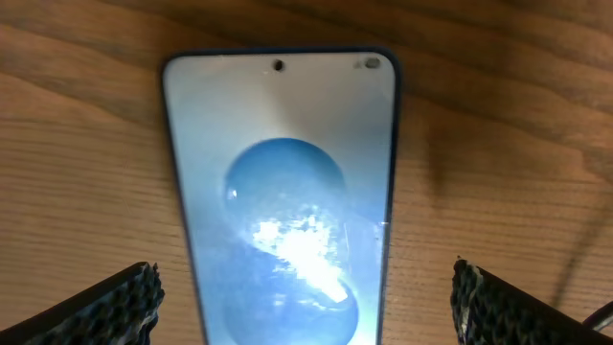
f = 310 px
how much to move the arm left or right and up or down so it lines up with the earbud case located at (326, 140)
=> not in frame
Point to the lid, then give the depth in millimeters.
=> not in this picture
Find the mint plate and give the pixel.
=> mint plate not visible
